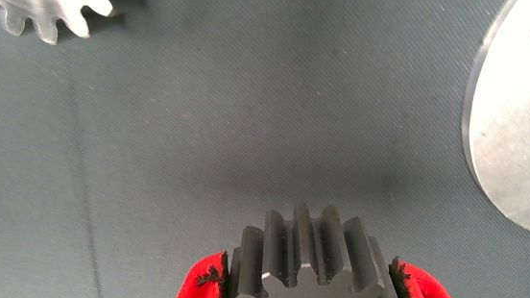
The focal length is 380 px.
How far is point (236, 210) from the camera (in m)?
0.172
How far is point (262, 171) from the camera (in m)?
0.161
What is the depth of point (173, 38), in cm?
13.3
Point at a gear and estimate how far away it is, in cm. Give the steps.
Location: (311, 282)
Edges: (228, 295), (396, 295)
Size in pixels = 396 - 228 = 168 px
True size ≈ 3.7 cm
Depth = focal length · true size / size in pixels = 380 · 3.7 / 168 = 8.4 cm
